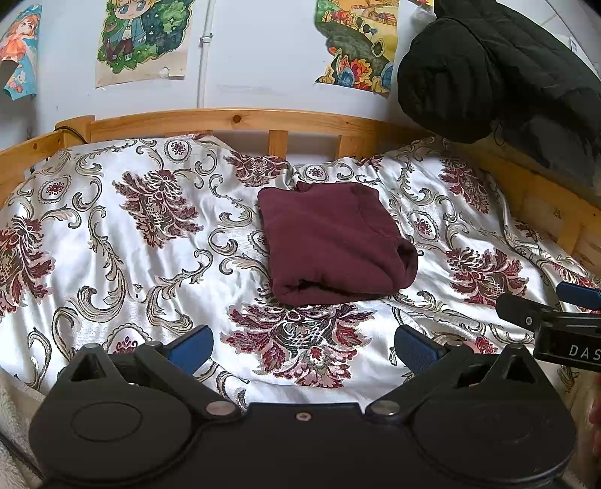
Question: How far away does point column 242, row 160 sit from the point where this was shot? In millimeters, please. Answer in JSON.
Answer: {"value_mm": 629}

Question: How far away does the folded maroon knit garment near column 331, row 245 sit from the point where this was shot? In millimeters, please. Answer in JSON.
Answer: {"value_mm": 357}

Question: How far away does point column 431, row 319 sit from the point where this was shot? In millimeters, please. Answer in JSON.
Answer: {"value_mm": 309}

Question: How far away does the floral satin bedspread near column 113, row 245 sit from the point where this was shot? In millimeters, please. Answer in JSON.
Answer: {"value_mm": 310}

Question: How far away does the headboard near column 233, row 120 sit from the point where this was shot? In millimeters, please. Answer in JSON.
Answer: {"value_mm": 599}

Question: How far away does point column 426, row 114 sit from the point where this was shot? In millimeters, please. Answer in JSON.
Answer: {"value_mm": 497}

